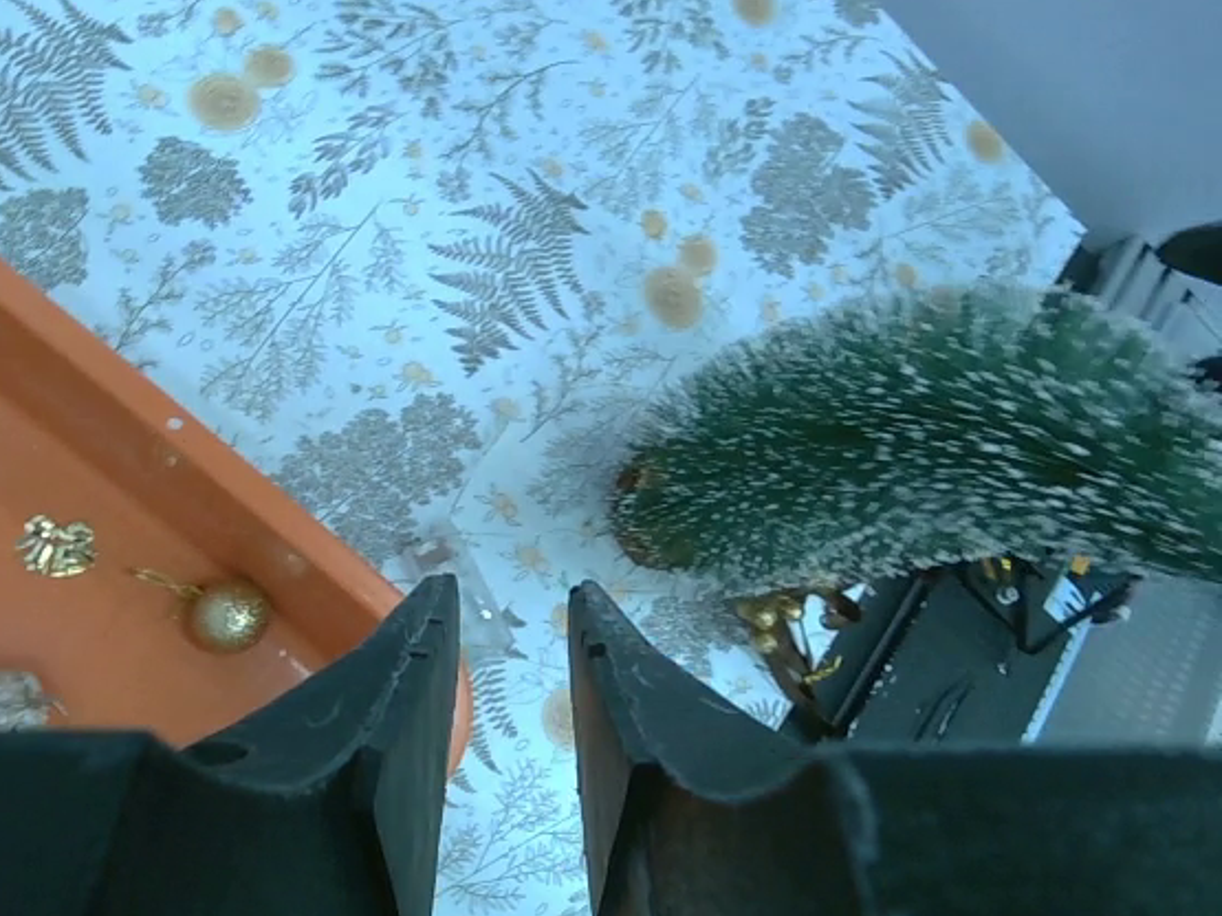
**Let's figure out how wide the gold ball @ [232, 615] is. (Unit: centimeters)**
Roughly 4.0cm

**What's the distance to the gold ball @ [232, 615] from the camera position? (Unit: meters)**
Roughly 0.424m

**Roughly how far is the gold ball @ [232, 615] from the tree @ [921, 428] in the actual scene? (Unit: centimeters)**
Roughly 32.5cm

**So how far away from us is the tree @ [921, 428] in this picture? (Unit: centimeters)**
Roughly 23.9cm

